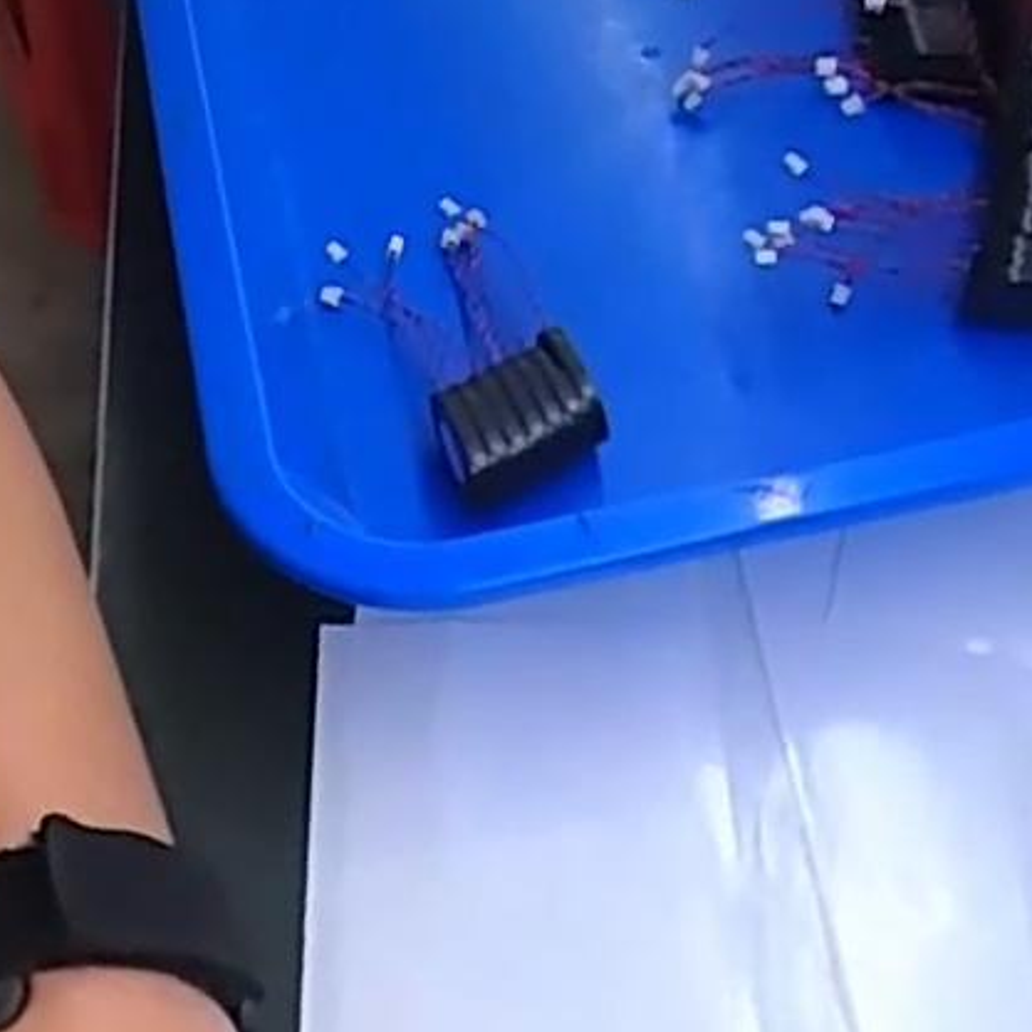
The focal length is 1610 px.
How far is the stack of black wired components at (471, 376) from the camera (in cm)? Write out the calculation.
Edge pixels: (387, 235), (555, 473)
Actual size: about 6.6 cm
Size in pixels = sqrt((555 - 387)^2 + (473 - 235)^2) = 291 px
Distance = focal length * actual size / size in pixels = 1610 * 6.6 / 291 = 36.5 cm
